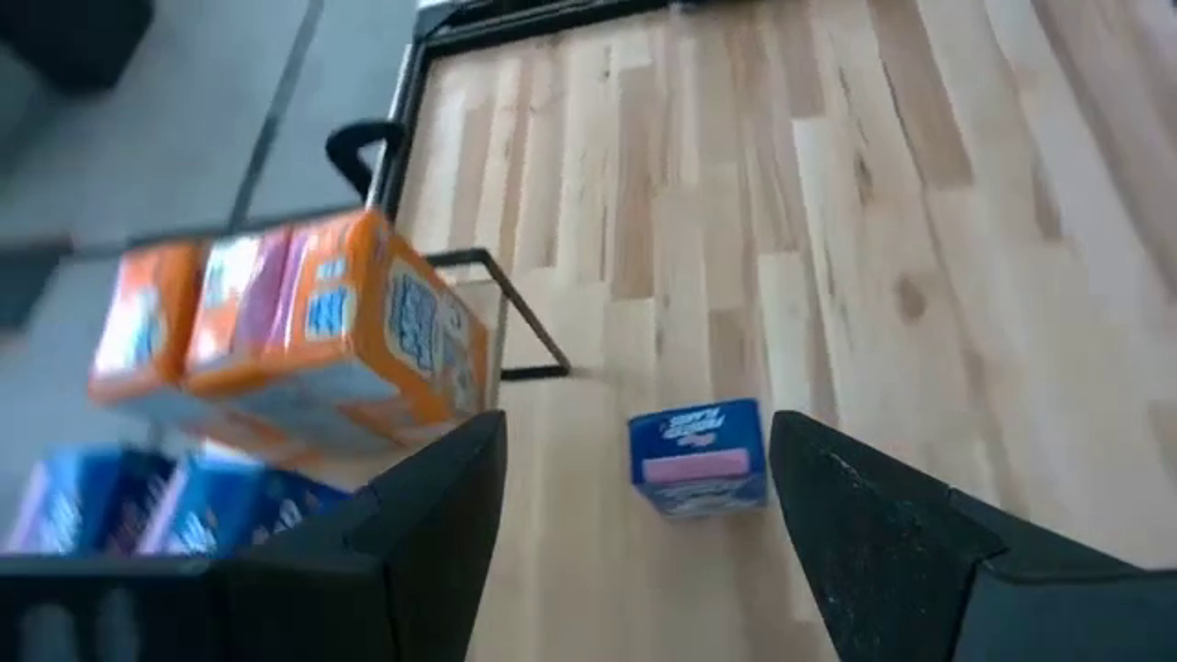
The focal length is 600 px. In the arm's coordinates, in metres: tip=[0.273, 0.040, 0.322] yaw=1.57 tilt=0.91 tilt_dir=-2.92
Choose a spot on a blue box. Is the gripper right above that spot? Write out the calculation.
Blue box: at (696, 444)
Going straight down, the gripper lands at: (748, 612)
Error right in the image ≈ -0.011 m
Error up in the image ≈ 0.071 m
Image right, in the arm's axes = (cos(yaw), sin(yaw)) = (cos(1.57), sin(1.57)) = (0.001, 1.000)
Image up, in the arm's axes = (-sin(yaw), cos(yaw)) = (-1.000, 0.001)
Move = error right × image right + error up × image up = -0.011 × (0.001, 1.000) + 0.071 × (-1.000, 0.001) = (-0.071, -0.011) m
Goal = tip + move = (0.273, 0.040) + (-0.071, -0.011) = (0.202, 0.029) m
Length of the move = √((-0.071)² + (-0.011)²) = 0.072 m
Lined up (within 0.02 m)? 0.072 ≥ 0.02, so no
